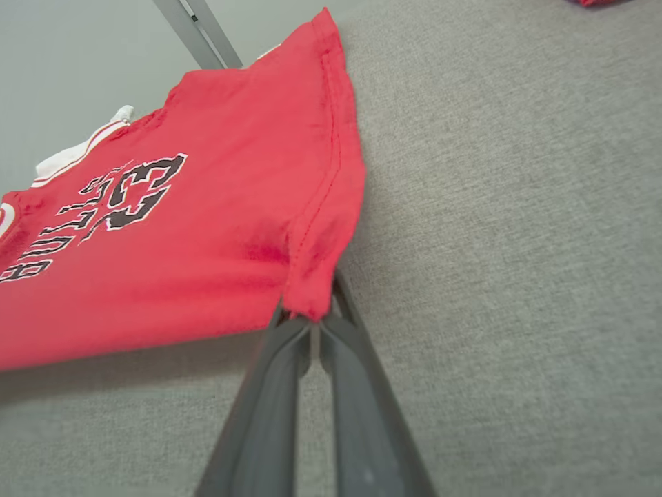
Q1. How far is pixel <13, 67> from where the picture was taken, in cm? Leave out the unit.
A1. 60.7

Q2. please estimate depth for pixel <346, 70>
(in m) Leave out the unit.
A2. 0.256

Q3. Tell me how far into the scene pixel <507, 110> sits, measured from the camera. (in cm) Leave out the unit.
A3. 17.5

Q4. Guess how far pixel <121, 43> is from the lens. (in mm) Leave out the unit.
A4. 604

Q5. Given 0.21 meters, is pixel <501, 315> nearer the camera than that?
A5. yes

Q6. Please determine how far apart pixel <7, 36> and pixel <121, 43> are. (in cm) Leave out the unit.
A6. 21.4

